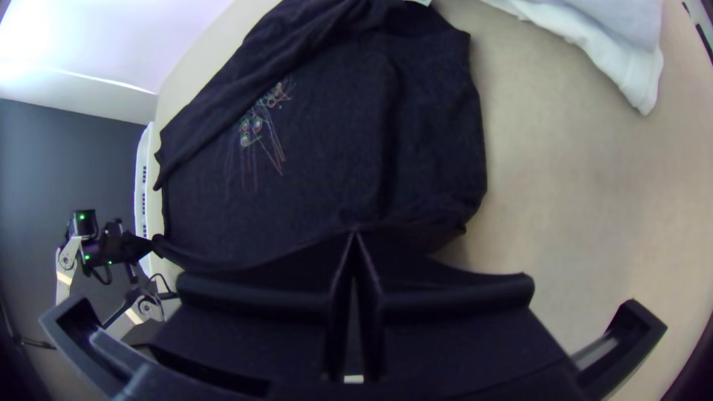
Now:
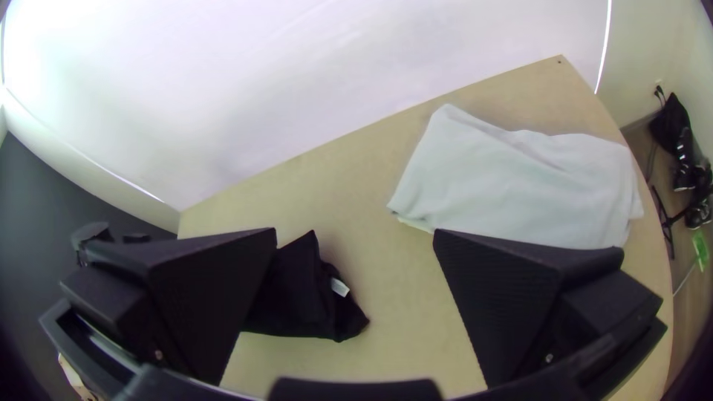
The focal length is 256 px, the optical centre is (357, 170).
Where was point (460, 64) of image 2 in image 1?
out of view
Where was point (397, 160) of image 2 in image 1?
out of view
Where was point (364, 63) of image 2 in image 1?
out of view
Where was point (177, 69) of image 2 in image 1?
out of view
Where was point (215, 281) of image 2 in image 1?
on the gripper
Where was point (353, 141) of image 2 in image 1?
out of view
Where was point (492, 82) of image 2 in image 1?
out of view
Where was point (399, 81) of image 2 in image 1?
out of view
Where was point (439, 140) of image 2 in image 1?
out of view
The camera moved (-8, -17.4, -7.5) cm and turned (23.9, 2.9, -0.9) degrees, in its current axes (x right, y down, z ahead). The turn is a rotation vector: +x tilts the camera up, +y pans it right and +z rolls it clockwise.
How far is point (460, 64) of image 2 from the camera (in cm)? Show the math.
In image 1: out of view, so can't triangulate
Estimated depth ≈ 51.0 cm
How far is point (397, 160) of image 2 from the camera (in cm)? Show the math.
In image 1: out of view, so can't triangulate
Estimated depth ≈ 43.1 cm
